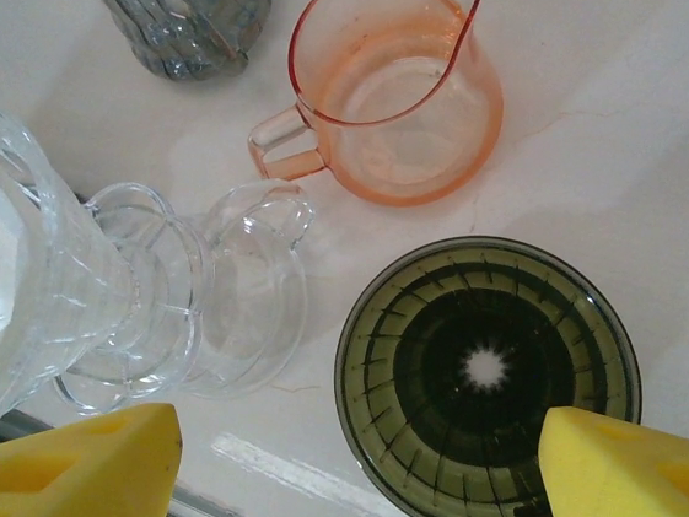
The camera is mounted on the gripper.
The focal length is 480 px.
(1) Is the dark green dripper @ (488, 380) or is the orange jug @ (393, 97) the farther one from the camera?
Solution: The orange jug.
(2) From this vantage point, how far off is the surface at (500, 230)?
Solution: About 255 mm.
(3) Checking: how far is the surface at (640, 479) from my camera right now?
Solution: About 64 mm.
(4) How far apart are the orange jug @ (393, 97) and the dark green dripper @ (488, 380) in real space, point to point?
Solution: About 169 mm.
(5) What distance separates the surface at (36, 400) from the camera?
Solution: About 334 mm.
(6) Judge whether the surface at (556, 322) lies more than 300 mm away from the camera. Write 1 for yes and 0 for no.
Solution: 0
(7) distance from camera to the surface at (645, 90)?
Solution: About 242 mm.
